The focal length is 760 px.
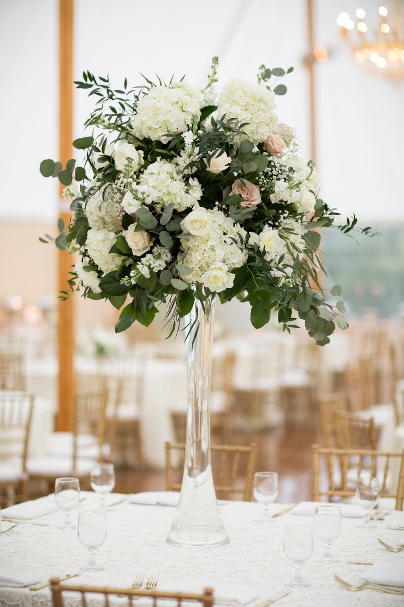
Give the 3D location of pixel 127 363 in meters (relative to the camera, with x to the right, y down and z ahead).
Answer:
(-0.77, 0.62, 7.81)

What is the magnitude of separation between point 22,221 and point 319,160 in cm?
557

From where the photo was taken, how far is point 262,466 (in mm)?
6562

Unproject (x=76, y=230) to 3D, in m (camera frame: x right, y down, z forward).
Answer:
(-0.36, -0.21, 2.19)

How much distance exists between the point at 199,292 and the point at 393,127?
945 centimetres

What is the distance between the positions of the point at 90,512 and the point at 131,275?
0.64 meters

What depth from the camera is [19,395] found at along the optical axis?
4766 mm

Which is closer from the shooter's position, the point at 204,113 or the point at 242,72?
the point at 204,113

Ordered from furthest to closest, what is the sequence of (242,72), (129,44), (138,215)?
1. (242,72)
2. (129,44)
3. (138,215)

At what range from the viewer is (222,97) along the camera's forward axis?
2.09 meters

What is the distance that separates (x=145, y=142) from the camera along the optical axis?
2.11 m

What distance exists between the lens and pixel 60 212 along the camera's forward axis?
20.5ft

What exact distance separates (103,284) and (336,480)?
3.63m

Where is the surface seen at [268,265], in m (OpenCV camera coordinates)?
(0.18, -0.10, 2.05)

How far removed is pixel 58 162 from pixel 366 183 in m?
9.01

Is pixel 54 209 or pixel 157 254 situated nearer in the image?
pixel 157 254

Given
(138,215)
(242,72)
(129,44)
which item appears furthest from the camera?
(242,72)

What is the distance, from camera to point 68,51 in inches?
248

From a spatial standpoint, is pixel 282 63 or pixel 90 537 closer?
pixel 90 537

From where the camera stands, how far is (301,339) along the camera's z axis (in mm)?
9867

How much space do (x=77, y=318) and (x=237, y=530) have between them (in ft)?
35.9

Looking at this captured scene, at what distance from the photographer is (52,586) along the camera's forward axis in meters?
1.60

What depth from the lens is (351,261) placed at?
556 inches
